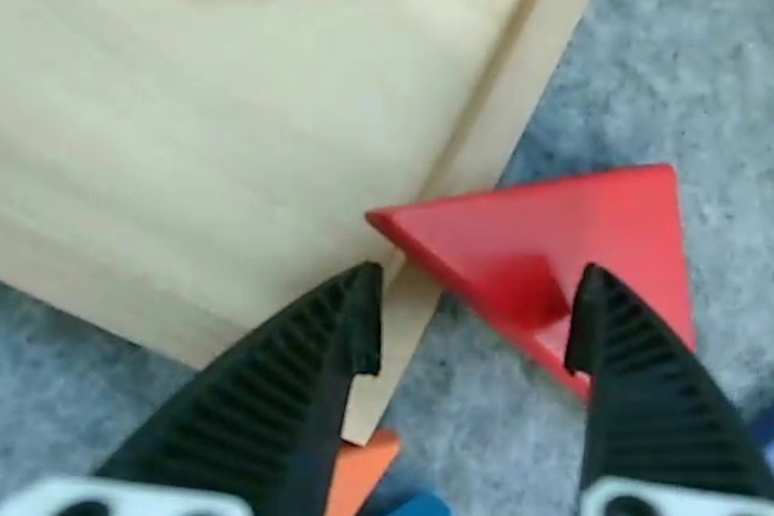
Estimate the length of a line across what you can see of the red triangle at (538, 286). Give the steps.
Physical span ≈ 3.7 cm
Opposite edges: (521, 186), (554, 378)
Apparent span = √((554 - 521)² + (378 - 186)²) = 195 px
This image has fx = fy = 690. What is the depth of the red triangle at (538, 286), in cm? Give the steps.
Distance = focal length · physical span / apparent span = 690 · 3.7 / 195 = 13.1 cm
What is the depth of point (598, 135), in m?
0.15
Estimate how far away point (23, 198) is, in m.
0.11
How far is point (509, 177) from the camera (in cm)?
13.8
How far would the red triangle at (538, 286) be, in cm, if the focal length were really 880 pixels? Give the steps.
Distance = focal length · physical span / apparent span = 880 · 3.7 / 195 = 16.7 cm
